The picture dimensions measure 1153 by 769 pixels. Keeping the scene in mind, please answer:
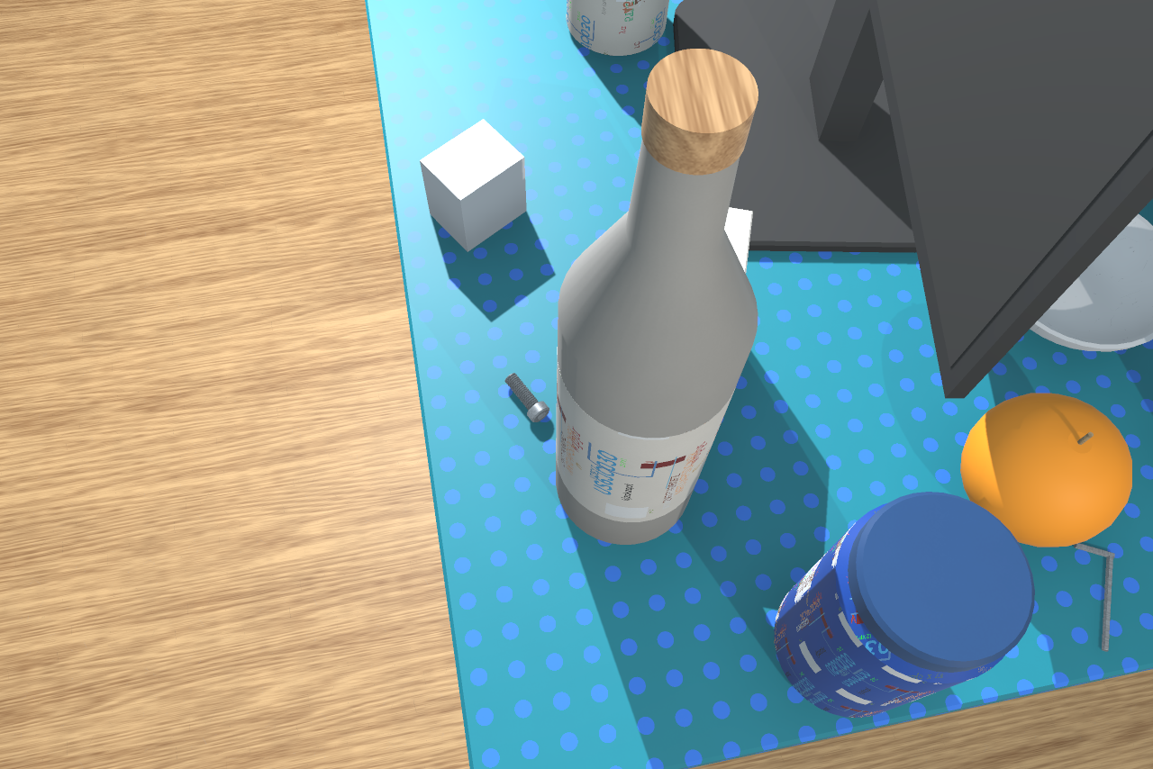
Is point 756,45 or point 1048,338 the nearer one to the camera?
point 1048,338

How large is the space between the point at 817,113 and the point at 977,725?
980 mm

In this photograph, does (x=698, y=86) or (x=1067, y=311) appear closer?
(x=698, y=86)

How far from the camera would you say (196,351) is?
1.473 meters

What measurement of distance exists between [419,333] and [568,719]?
0.776 feet

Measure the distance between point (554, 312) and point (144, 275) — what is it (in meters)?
1.199

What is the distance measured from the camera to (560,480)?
48.3 cm

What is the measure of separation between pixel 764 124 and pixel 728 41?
0.077 metres

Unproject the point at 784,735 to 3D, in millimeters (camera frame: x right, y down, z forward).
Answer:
(103, 175, 463)

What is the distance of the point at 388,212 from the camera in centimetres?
159.9

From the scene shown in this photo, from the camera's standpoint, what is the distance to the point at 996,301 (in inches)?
13.56

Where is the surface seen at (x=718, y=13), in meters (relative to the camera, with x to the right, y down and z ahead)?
(0.102, -0.266, 0.666)

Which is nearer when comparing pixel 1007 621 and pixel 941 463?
pixel 1007 621

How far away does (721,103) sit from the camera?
24.7 centimetres

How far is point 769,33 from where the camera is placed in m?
0.658

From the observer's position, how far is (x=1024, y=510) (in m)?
0.461

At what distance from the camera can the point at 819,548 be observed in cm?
50.5
